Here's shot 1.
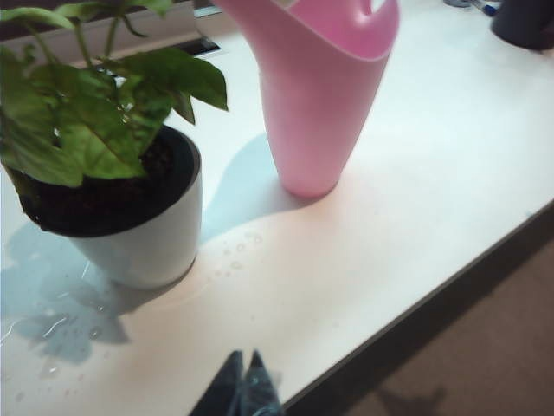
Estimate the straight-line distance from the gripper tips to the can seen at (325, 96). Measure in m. Roughly 0.287 meters
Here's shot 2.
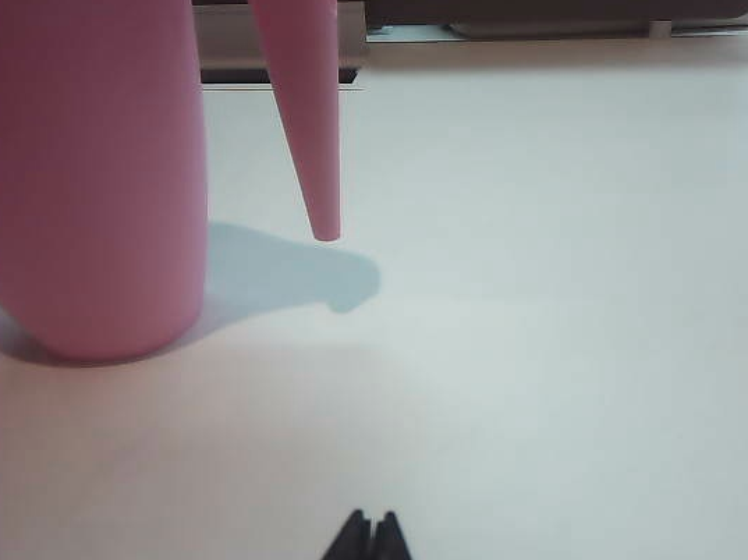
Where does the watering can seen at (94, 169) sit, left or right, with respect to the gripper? Left
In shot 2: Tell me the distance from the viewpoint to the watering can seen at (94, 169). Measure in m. Roughly 0.245 meters
